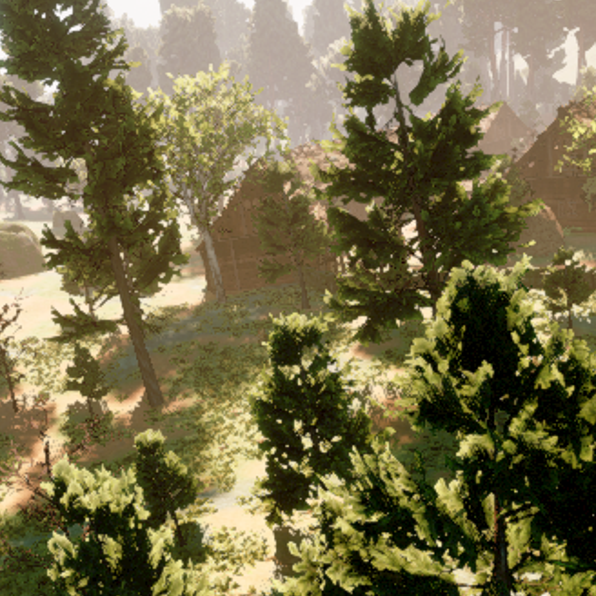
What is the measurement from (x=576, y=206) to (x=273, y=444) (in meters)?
34.0

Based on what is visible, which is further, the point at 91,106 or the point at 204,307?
the point at 204,307

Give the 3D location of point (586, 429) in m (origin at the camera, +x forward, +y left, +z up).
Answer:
(4.14, -1.79, -0.85)

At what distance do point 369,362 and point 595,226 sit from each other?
877 inches

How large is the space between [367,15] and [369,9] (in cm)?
16

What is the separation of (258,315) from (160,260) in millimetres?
9523

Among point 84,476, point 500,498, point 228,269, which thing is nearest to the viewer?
point 500,498

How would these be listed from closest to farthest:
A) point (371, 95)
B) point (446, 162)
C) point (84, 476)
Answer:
point (84, 476) → point (446, 162) → point (371, 95)

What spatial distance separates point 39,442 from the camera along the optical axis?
24.9m

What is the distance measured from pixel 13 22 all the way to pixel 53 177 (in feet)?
19.2

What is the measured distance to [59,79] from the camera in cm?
2073

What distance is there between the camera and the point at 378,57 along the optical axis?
64.1 ft

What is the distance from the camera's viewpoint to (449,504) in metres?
6.40

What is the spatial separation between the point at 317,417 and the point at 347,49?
12.6m

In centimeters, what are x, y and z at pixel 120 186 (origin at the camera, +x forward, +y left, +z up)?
(2269, 726, 454)

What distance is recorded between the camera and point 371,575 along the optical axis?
5.31 meters

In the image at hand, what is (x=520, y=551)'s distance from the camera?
19.1ft

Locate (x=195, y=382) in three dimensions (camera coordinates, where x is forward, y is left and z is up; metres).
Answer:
(28.57, 5.27, -4.23)

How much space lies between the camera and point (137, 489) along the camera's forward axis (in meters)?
8.61

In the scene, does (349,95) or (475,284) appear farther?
(349,95)

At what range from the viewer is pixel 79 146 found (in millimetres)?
21745

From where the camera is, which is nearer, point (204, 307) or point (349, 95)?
point (349, 95)

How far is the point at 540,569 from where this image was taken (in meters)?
5.77
